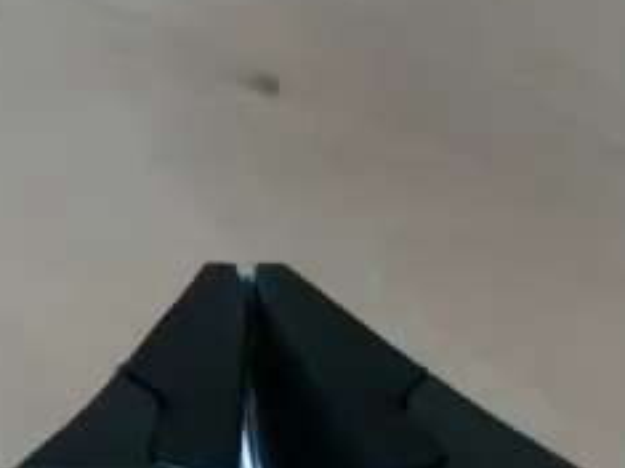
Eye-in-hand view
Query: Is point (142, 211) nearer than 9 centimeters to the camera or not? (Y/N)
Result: N.
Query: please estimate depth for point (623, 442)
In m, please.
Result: 0.157 meters.
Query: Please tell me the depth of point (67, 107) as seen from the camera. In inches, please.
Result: 5.8 inches.
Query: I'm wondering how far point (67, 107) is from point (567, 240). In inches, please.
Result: 3.4 inches.
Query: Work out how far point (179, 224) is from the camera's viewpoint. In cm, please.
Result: 15.1 centimeters.
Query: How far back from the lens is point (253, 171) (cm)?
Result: 14.7 centimeters.
